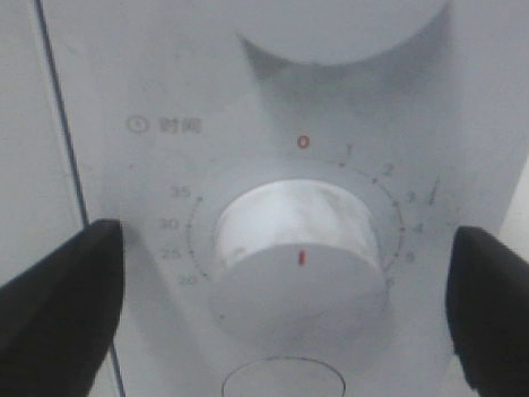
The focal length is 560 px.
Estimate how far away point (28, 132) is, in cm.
11.0
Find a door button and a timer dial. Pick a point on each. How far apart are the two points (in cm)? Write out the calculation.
Door button: pixel (283, 389), depth ≈ 16.1 cm
Timer dial: pixel (292, 256), depth ≈ 10.8 cm
Offset in the image plane ≈ 5.1 cm
Depth offset = 16.1 − 10.8 = 5.3 cm
Total distance = √(offset in the image plane² + depth offset²) = √(5.1² + 5.3²) = 7.4 cm
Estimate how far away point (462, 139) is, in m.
0.114
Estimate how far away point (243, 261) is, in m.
0.109
